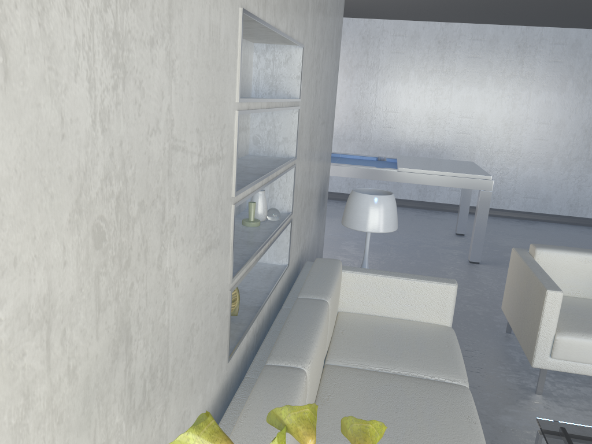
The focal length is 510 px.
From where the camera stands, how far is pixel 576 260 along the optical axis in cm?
310

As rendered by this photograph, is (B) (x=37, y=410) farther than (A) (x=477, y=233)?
No

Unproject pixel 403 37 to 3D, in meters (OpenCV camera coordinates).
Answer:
(1.43, -2.45, 6.82)

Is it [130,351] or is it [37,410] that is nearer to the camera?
[37,410]

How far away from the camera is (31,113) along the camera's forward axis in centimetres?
58

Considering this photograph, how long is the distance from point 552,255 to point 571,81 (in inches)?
175

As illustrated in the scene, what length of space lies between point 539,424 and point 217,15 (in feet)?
6.79

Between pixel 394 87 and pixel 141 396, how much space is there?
6.61 metres

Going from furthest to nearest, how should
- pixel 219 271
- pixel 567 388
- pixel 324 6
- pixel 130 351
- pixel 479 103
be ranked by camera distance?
pixel 479 103, pixel 567 388, pixel 324 6, pixel 219 271, pixel 130 351

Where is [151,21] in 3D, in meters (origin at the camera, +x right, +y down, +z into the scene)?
(-0.23, -0.32, 0.83)

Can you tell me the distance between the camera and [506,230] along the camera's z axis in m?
6.35

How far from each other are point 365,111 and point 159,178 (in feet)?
21.3

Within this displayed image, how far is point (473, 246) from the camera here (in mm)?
4901

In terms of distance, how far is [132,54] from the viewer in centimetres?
78

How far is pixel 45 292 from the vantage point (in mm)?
635

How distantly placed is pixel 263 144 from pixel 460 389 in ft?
4.32

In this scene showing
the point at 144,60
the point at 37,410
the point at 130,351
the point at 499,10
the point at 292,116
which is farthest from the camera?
the point at 499,10

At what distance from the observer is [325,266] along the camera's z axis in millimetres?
2535

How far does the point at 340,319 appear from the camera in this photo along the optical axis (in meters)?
2.61

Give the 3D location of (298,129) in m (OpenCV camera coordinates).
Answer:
(0.01, -0.41, 2.24)

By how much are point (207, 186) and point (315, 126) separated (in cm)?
169

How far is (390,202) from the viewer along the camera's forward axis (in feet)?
9.95

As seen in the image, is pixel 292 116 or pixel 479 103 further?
pixel 479 103
